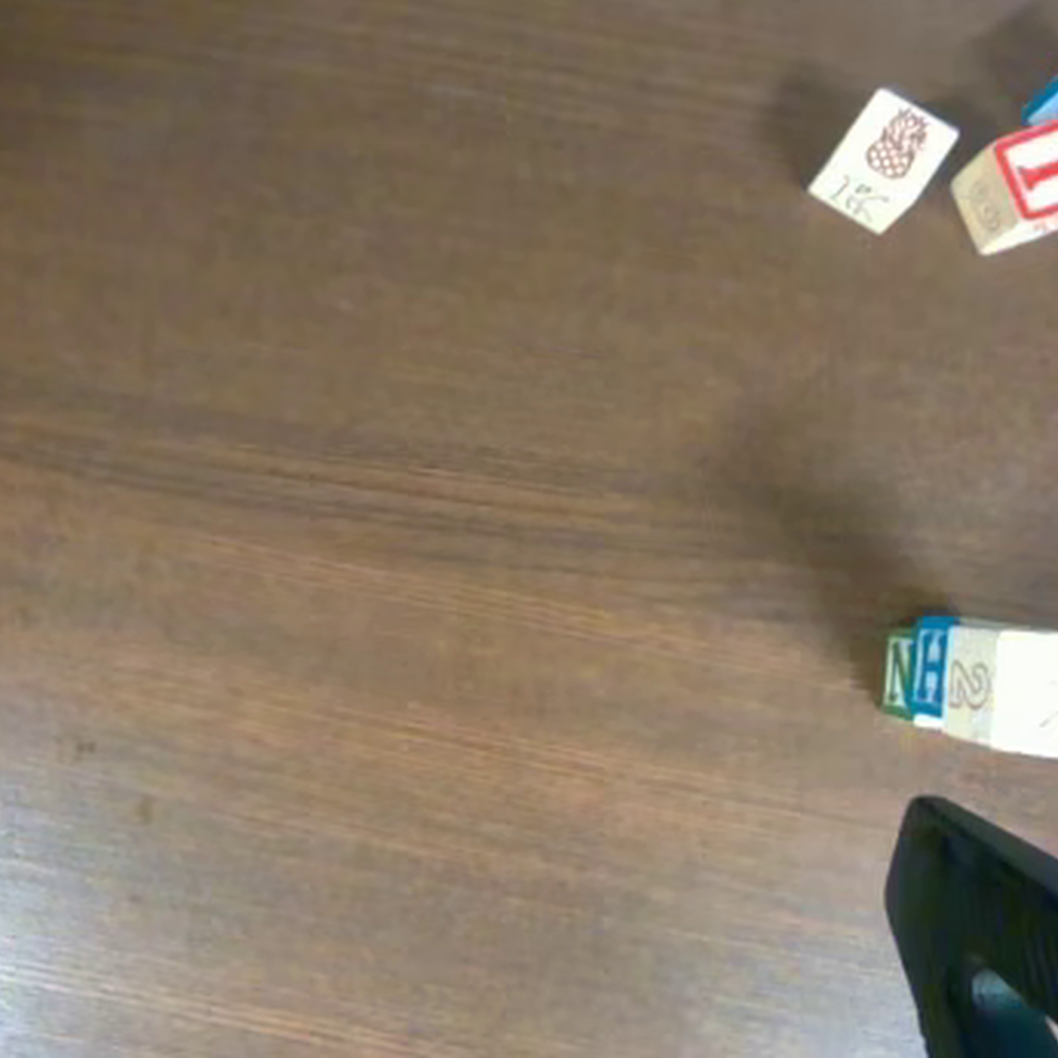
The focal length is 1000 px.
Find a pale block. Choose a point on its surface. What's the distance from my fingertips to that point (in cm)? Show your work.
Where the fingertips would meet: at (400, 861), depth ≈ 9.5 cm
Pale block: at (893, 148), depth ≈ 32.8 cm
Ahead = object depth − fingertip depth = 32.8 − 9.5 = 23.3 cm
Right of the fingertips ≈ 16.1 cm
Down from the fingertips ≈ -15.3 cm
Total distance = √(ahead² + right² + down²) = √(23.3² + 16.1² + (-15.3)²) = 32.2 cm
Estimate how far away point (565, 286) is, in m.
0.36
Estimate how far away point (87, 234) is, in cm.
38.1
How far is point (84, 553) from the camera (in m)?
0.37
